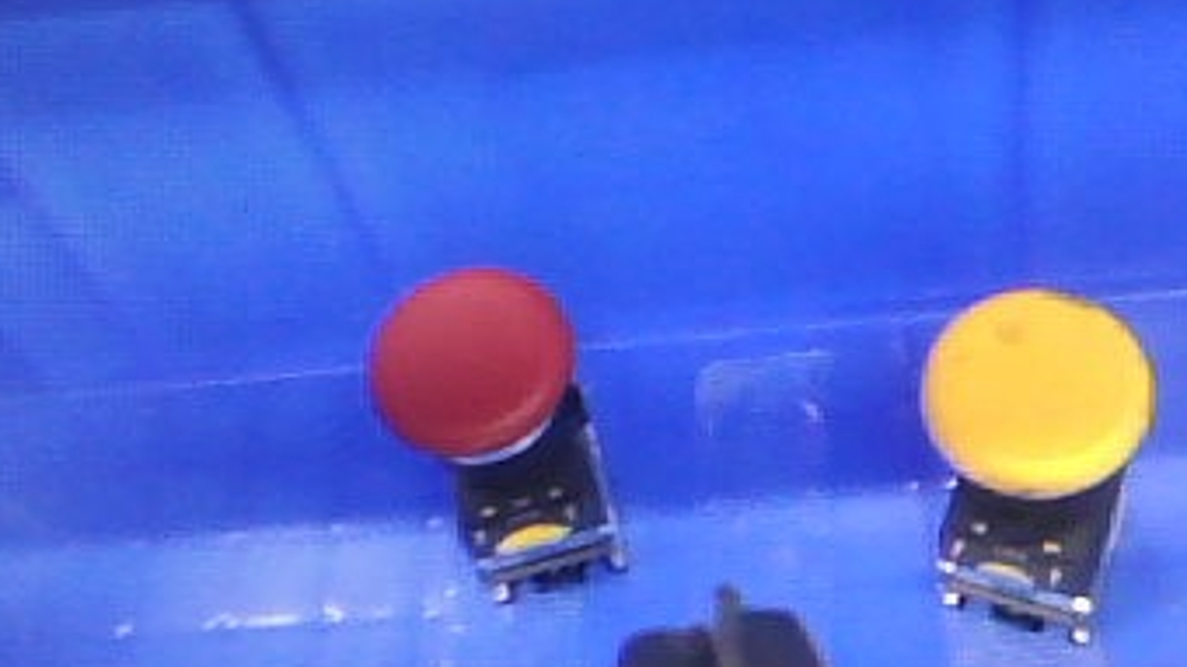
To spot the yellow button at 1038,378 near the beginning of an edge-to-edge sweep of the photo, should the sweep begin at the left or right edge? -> Right
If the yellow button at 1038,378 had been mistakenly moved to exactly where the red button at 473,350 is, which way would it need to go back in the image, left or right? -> Right
